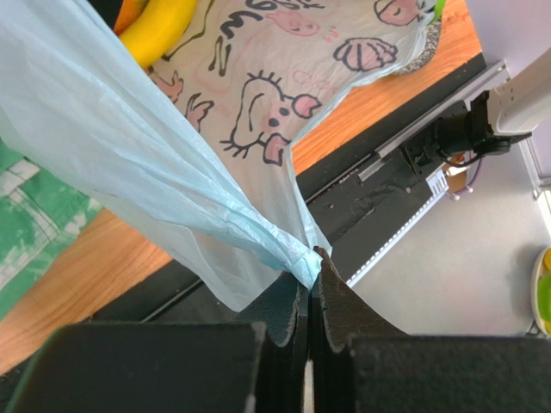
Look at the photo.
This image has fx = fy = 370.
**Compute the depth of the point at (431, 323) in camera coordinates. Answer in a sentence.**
The depth is 57.1cm.

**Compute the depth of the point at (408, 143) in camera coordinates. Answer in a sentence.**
The depth is 56.1cm.

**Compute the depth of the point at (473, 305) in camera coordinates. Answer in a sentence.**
The depth is 62.9cm.

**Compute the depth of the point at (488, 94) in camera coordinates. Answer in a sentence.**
The depth is 47.9cm.

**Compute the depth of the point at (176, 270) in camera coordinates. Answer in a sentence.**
The depth is 38.7cm.

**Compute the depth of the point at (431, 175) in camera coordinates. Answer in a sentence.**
The depth is 59.2cm.

